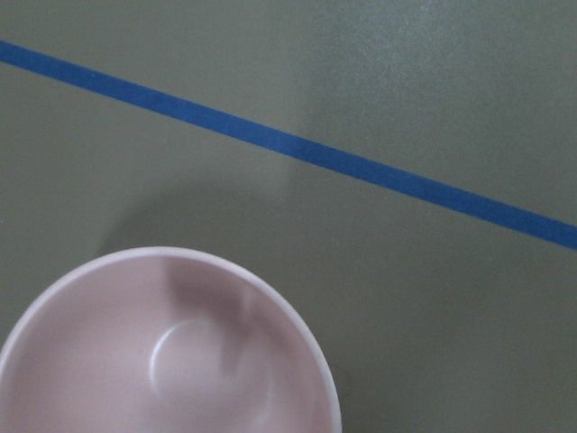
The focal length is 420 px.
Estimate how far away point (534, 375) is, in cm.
19.0
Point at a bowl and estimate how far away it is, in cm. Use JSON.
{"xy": [155, 338], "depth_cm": 18.5}
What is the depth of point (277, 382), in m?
0.179
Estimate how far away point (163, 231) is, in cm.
20.3
